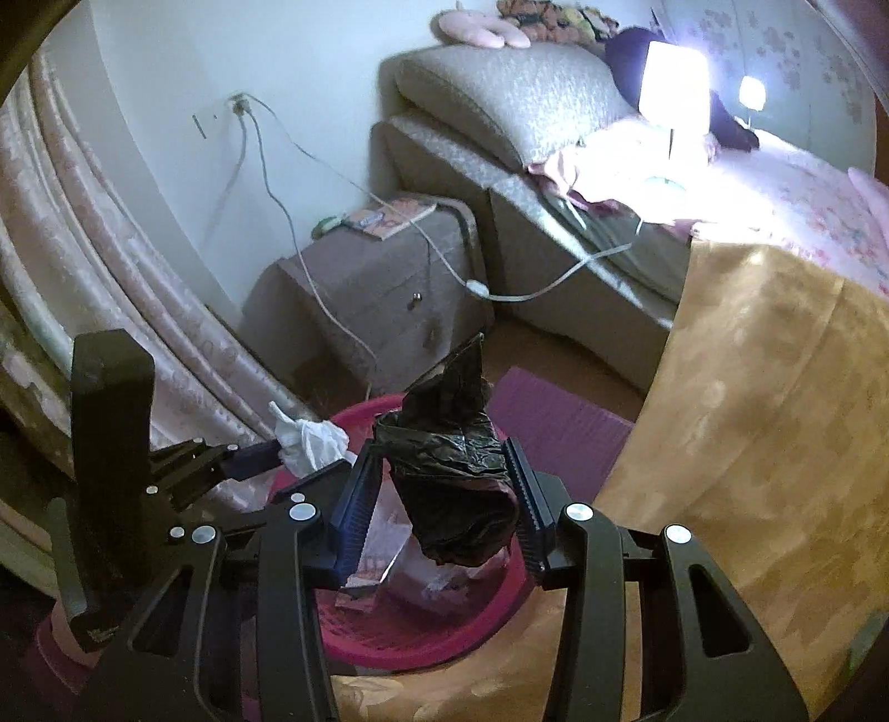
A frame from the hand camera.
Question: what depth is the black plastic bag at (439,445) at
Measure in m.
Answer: 0.102

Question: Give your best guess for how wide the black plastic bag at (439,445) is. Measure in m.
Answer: 0.035

